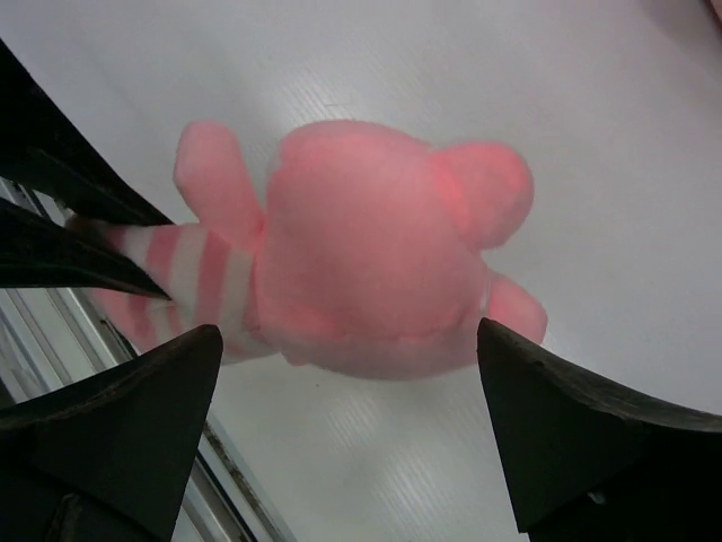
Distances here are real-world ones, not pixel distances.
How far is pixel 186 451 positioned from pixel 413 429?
0.707 ft

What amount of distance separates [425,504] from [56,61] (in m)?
0.451

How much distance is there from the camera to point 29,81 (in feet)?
0.416

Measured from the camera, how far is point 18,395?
13.80 inches

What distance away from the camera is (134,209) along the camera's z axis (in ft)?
0.525

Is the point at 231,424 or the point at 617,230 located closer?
the point at 617,230

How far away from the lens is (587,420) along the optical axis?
7.5 cm

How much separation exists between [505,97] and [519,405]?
10.55 inches

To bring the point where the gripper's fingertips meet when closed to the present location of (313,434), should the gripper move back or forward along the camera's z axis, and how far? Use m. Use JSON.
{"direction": "forward", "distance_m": 0.170}

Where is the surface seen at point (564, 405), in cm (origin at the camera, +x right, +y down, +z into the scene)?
(3.8, 2.5, 8.4)

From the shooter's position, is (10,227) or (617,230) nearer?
(10,227)

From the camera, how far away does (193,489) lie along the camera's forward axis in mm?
331

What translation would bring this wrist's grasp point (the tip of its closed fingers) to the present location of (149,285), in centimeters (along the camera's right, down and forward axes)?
(-7.5, -1.5, 1.7)

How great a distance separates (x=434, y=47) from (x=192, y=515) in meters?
0.390

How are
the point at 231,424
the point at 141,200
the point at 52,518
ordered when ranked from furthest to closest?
the point at 231,424, the point at 141,200, the point at 52,518

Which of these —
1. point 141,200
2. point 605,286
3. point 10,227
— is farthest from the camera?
point 605,286

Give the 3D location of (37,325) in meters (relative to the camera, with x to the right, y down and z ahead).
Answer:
(-0.261, 0.041, 0.353)

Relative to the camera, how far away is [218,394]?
33.1cm

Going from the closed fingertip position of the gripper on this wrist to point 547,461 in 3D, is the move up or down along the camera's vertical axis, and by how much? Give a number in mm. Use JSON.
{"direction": "down", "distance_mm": 20}

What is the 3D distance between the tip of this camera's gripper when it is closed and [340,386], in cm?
18.0

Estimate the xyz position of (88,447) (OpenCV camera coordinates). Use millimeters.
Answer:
(-48, 30, 78)

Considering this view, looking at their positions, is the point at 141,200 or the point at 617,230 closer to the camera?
the point at 141,200

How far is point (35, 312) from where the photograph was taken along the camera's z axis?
35.4cm

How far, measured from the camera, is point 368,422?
1.030ft

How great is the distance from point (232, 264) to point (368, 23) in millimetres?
256

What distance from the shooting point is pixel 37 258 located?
0.444ft

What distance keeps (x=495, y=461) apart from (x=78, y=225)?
27.9cm
